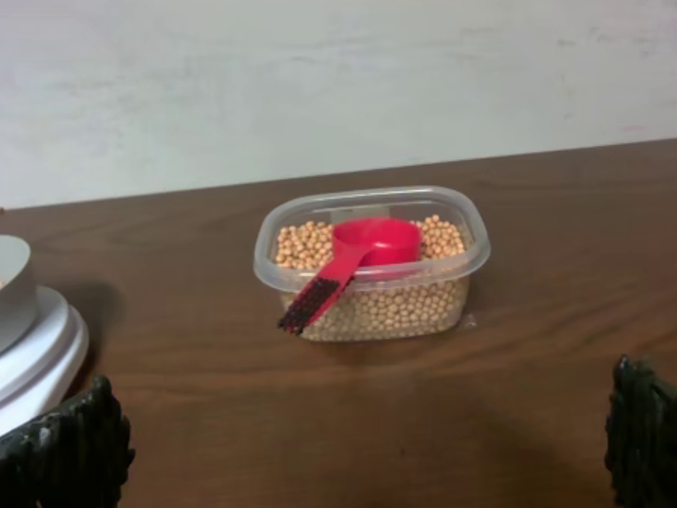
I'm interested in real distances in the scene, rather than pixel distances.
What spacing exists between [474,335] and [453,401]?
6.3 centimetres

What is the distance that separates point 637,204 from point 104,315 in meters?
0.51

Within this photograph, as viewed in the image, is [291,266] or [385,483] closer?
[385,483]

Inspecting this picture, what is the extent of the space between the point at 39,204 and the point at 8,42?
0.631 feet

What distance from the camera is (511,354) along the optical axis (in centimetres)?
32.6

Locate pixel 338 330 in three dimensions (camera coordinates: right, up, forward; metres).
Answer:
(0.000, -0.053, 0.342)

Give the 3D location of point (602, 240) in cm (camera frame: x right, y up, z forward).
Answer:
(23.8, 1.2, 43.0)

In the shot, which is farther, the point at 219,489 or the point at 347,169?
the point at 347,169

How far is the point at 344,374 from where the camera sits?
0.33 meters

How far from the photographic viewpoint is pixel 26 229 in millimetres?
575

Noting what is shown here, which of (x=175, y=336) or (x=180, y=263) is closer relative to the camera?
(x=175, y=336)

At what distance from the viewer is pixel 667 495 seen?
7.1cm

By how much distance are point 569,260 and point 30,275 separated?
0.41m

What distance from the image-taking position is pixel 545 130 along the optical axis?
1.947 ft

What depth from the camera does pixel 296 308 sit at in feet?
0.86

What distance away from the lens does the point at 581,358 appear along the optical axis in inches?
12.45

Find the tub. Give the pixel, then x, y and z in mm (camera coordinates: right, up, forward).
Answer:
(457, 287), at (79, -22, 322)

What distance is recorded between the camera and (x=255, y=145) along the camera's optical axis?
59.3cm
